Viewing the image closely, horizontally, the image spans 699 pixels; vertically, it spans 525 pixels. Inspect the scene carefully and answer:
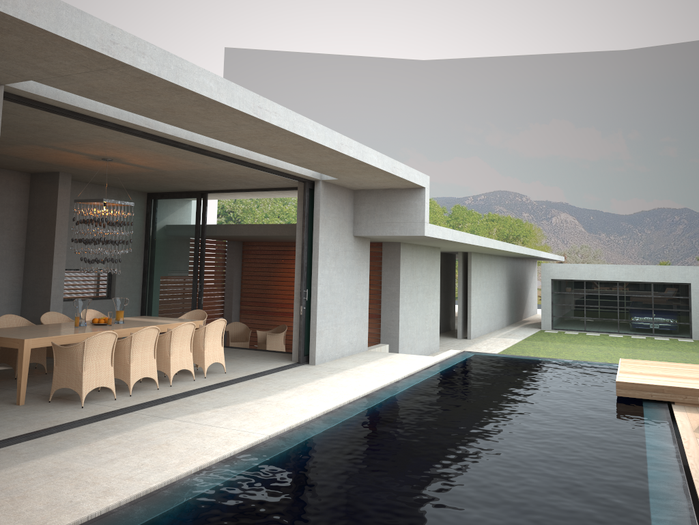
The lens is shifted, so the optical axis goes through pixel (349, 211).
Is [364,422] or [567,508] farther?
[364,422]

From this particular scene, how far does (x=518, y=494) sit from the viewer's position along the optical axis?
15.5ft

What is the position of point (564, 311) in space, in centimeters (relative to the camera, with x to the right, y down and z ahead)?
(897, 414, 2513)

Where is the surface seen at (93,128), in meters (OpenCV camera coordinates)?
(-3.00, -0.98, 7.07)

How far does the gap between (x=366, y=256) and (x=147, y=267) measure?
16.1 feet

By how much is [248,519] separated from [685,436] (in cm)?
494

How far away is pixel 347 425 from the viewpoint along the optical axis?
6640 millimetres

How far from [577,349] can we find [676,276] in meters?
7.47

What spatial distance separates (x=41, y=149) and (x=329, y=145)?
4.14m

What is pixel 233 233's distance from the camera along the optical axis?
13293 mm

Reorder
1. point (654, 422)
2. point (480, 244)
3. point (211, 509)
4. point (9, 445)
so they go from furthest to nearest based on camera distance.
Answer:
point (480, 244)
point (654, 422)
point (9, 445)
point (211, 509)

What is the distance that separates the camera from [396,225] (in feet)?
38.3

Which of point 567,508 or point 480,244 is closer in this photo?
point 567,508

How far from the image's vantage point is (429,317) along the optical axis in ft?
54.0

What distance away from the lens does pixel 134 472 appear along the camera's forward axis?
4.97 metres

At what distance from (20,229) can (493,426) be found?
8741 mm

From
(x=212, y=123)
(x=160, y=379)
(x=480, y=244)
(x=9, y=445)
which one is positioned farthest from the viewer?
(x=480, y=244)

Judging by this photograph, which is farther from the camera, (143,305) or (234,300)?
(234,300)

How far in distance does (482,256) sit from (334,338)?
1223cm

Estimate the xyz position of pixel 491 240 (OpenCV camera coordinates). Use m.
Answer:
(3.96, 0.79, 16.80)

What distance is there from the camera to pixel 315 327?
10.6 m

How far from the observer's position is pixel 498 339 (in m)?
20.9

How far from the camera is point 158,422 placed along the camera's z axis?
21.4 ft
